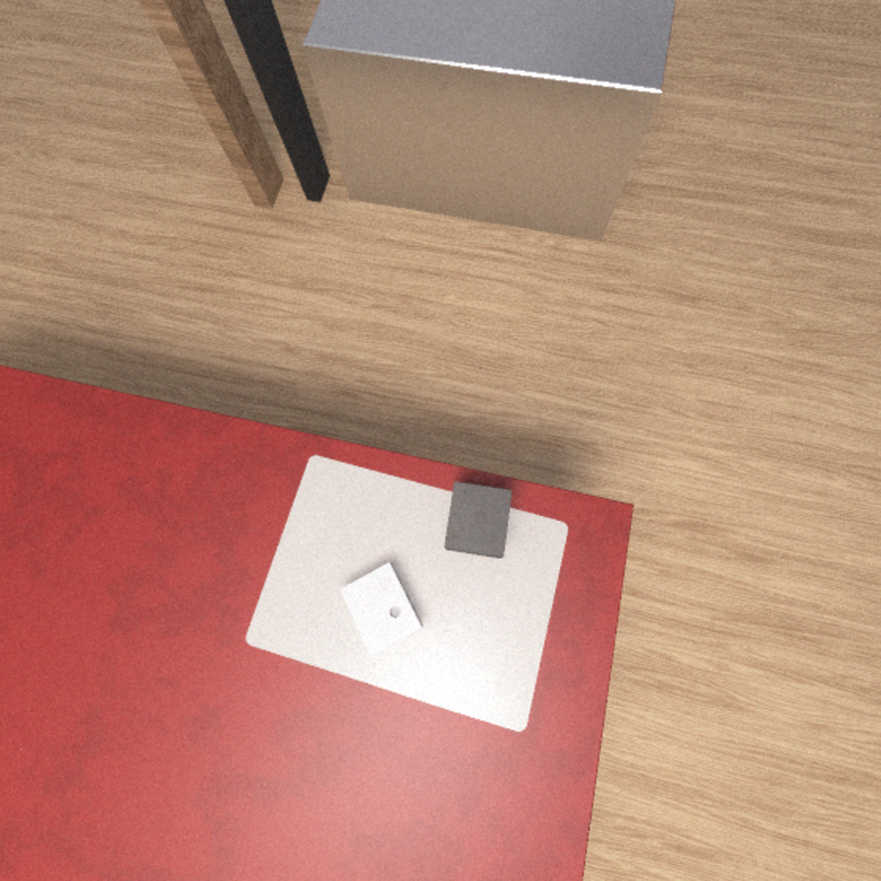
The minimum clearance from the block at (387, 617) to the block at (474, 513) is 2.7 in.
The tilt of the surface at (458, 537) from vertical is 89 deg.
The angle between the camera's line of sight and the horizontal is 74 deg.
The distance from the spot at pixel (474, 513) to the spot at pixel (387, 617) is 6.4 in.
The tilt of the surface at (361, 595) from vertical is 90 deg.
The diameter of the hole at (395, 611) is 0.5 in.
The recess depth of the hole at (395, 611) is 0.5 in.
